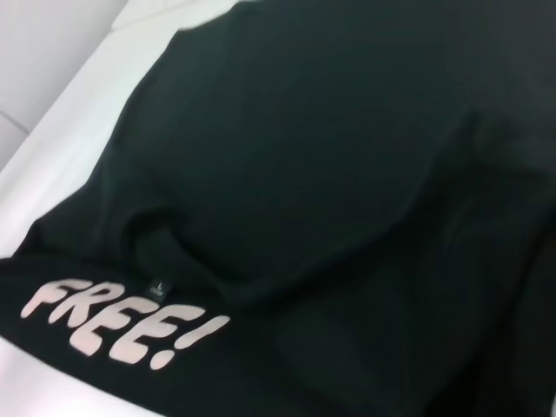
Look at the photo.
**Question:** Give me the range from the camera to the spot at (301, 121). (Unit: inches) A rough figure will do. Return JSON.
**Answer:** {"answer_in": 16}

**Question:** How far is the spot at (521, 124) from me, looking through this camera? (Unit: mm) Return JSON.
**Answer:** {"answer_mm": 290}

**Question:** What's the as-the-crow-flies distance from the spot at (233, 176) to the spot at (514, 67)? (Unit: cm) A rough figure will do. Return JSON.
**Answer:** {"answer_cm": 22}

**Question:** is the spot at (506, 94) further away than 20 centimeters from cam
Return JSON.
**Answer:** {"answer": true}

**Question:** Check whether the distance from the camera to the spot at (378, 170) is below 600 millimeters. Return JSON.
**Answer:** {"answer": true}

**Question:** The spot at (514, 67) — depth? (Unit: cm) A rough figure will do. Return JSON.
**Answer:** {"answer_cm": 32}

